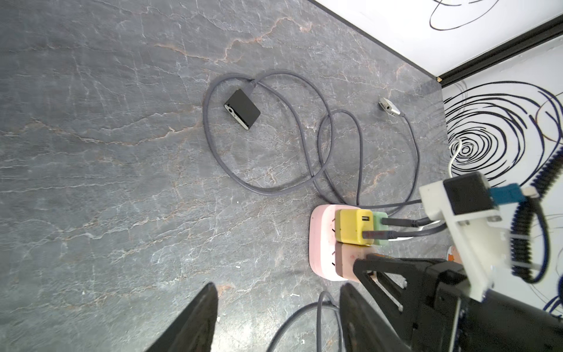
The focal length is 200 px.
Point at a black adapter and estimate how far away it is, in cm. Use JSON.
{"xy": [239, 105], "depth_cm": 24.7}
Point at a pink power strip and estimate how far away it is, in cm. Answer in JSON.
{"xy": [321, 229], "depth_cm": 27.0}
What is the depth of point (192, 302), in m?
0.08
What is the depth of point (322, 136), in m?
0.33
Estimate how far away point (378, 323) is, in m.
0.07
